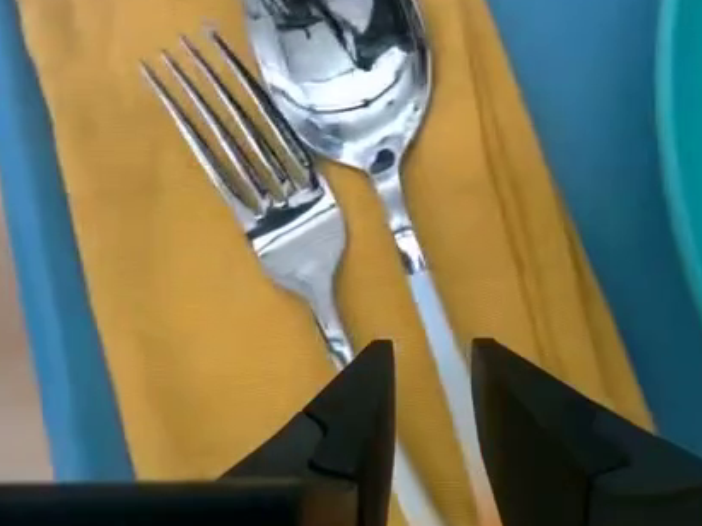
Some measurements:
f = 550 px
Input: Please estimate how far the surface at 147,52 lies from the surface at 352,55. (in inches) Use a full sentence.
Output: The Euclidean distance from the surface at 147,52 to the surface at 352,55 measures 2.2 inches.
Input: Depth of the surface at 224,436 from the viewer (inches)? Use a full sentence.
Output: Looking through the camera, the surface at 224,436 is about 5.4 inches away.
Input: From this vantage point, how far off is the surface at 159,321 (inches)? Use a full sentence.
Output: Measured from the camera, the surface at 159,321 is 5.5 inches away.
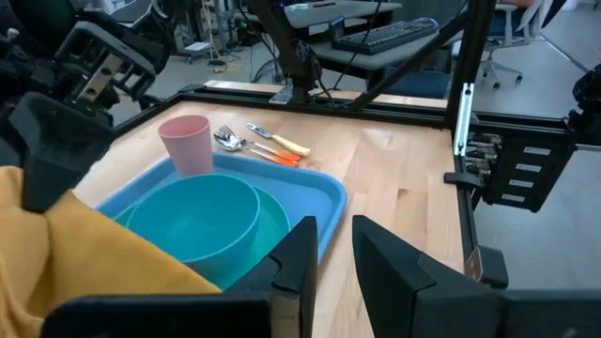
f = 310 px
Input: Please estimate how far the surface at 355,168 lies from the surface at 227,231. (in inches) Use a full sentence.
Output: The Euclidean distance from the surface at 355,168 to the surface at 227,231 measures 10.6 inches.
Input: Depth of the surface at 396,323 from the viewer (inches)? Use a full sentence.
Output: Looking through the camera, the surface at 396,323 is about 2.7 inches away.
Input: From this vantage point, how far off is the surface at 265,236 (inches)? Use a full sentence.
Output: Measured from the camera, the surface at 265,236 is 16.2 inches away.
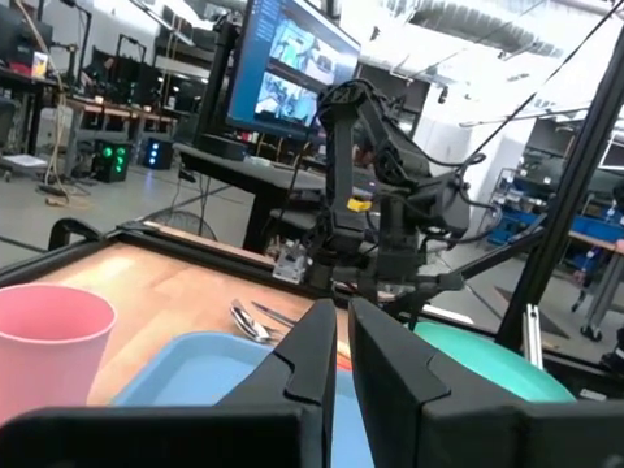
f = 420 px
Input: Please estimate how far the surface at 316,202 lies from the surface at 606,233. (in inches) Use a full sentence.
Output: The Euclidean distance from the surface at 316,202 to the surface at 606,233 measures 176.5 inches.
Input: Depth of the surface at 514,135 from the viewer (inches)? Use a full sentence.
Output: Looking through the camera, the surface at 514,135 is about 200.0 inches away.
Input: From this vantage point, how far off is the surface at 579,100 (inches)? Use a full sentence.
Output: Measured from the camera, the surface at 579,100 is 184.4 inches away.
